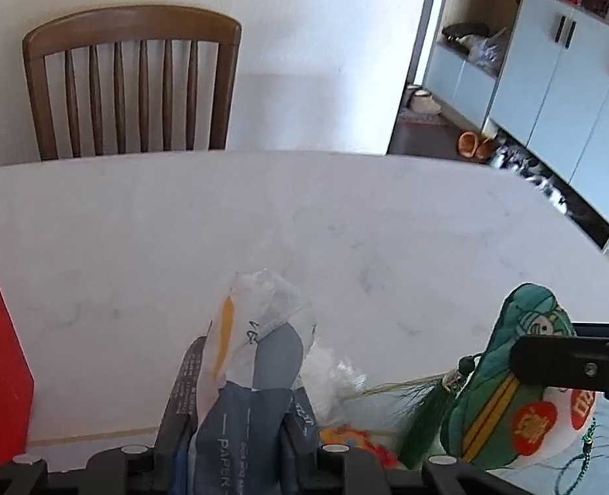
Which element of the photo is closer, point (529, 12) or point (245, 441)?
point (245, 441)

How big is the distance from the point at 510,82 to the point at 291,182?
2367 millimetres

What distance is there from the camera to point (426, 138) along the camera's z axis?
2642 mm

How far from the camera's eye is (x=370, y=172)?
1.694ft

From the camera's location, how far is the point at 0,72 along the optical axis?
0.888 meters

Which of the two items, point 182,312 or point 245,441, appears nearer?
point 245,441

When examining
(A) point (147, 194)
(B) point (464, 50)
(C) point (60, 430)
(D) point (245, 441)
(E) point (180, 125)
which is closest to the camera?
(D) point (245, 441)

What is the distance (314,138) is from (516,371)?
1.226m

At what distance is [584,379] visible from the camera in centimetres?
14.1

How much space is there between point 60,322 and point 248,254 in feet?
0.496

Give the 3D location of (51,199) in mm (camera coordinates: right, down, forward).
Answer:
(-220, -47, 390)

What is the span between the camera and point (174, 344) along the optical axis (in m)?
0.299

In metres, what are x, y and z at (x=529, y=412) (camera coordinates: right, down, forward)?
(0.092, 0.062, 0.173)

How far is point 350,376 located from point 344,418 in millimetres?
29

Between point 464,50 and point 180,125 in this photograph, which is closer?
point 180,125

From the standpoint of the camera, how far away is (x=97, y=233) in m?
0.367

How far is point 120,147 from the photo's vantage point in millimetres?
1055

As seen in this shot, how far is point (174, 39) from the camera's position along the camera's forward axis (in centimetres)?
94.3

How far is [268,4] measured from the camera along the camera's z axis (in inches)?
41.40

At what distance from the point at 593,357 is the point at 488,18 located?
3.269 meters

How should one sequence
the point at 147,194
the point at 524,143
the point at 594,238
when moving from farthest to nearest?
1. the point at 524,143
2. the point at 594,238
3. the point at 147,194

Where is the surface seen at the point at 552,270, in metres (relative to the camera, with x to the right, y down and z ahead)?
(0.252, 0.016, 0.452)

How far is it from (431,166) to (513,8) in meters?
2.666
